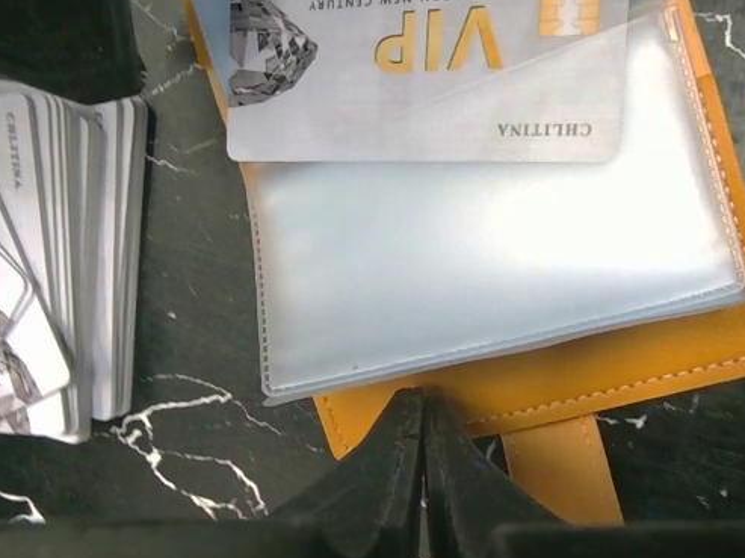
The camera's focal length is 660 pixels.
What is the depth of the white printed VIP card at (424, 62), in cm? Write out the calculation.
Physical size ≈ 8.3 cm
Endpoints: (233, 62), (624, 62)
Size in pixels = 624 - 233 = 391 px
Depth = focal length · physical size / size in pixels = 660 · 8.3 / 391 = 14.0 cm
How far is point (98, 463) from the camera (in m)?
0.188
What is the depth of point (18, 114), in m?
0.157
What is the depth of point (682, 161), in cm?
12.1
